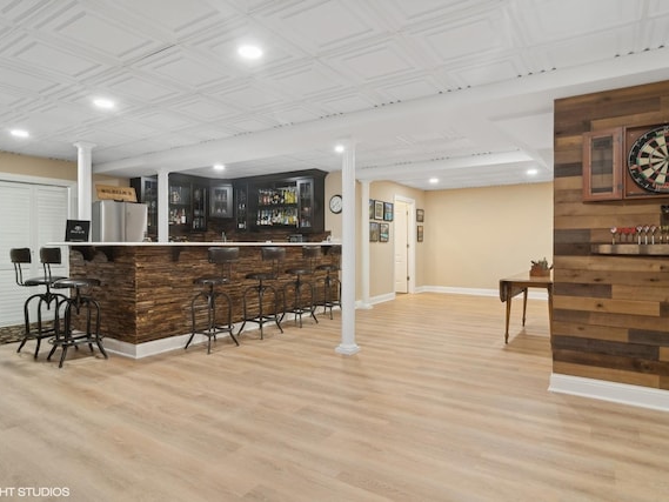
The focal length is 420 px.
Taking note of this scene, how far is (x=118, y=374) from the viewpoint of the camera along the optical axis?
12.8ft

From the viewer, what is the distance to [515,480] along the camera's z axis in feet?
6.90

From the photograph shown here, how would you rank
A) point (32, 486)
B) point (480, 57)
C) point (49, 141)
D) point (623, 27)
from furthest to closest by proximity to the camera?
point (49, 141), point (480, 57), point (623, 27), point (32, 486)

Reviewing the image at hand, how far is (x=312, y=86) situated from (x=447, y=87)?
1165 millimetres

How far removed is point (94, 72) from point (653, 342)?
15.7 ft

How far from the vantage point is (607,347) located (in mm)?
3198

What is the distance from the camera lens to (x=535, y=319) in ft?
21.4

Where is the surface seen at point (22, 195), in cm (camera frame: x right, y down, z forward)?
(-468, -83, 651)

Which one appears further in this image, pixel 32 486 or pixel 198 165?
pixel 198 165

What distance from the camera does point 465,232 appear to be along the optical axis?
9.66m

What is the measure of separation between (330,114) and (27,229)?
205 inches

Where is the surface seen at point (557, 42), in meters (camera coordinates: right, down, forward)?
(1.49, -1.39, 2.75)

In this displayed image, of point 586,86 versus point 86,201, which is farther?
point 86,201

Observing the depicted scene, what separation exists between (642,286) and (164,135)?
5.26 meters

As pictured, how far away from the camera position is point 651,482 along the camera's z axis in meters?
2.06

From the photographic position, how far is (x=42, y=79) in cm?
359

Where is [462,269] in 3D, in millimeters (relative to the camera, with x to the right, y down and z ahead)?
(2985, 436, 9688)

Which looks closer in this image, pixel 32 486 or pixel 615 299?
pixel 32 486

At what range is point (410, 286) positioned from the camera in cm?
976

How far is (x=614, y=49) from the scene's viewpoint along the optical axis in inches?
111

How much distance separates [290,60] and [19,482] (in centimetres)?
304

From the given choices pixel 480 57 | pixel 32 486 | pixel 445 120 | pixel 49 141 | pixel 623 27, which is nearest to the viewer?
pixel 32 486

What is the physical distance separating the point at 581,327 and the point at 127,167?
6622 millimetres
